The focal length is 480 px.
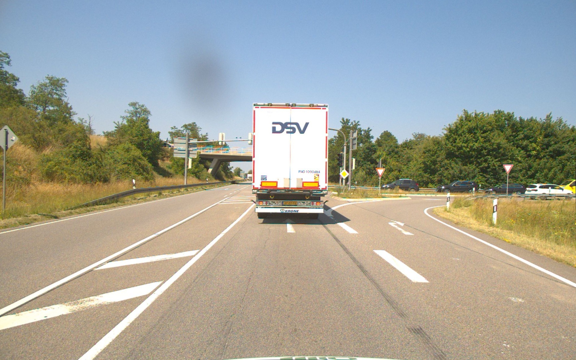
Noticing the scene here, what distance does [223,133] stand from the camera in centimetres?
5756

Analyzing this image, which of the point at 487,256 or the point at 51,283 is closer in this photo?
the point at 51,283

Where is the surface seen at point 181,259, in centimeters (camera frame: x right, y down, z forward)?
(-203, 144, 883)

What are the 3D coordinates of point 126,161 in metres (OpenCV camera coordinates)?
(-15.31, -1.37, 44.60)

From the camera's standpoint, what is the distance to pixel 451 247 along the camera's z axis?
1090 centimetres

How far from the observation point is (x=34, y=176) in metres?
31.5

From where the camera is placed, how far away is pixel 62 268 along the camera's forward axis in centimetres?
783

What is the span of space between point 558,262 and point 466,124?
2260 inches

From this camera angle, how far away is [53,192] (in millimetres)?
23729

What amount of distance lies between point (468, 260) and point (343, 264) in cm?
258

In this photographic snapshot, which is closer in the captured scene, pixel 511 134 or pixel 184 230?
pixel 184 230

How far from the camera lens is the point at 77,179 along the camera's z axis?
33.7 meters

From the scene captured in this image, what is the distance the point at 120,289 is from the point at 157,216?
1251 cm

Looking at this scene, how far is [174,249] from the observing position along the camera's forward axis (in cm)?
1003

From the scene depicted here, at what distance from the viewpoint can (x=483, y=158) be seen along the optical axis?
61883 millimetres

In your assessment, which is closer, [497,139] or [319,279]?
[319,279]

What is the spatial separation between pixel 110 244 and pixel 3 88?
67337 mm

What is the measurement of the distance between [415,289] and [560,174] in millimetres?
61621

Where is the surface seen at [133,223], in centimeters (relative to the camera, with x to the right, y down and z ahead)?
(-513, 142, 1567)

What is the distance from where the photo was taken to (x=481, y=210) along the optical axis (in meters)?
25.0

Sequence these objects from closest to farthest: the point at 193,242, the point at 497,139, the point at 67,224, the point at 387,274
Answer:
1. the point at 387,274
2. the point at 193,242
3. the point at 67,224
4. the point at 497,139

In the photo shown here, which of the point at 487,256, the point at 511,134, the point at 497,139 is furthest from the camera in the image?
the point at 511,134

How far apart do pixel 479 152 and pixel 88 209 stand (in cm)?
5405
